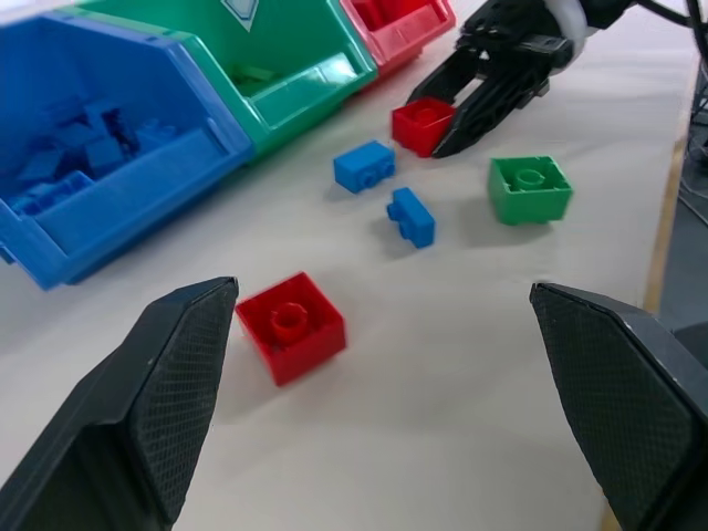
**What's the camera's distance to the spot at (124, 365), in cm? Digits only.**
6.4

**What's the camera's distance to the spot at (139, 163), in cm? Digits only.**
21.4

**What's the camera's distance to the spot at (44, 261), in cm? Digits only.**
18.7

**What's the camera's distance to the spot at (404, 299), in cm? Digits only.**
19.9

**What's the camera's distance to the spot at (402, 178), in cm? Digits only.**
26.7

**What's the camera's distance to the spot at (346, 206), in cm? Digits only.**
25.2

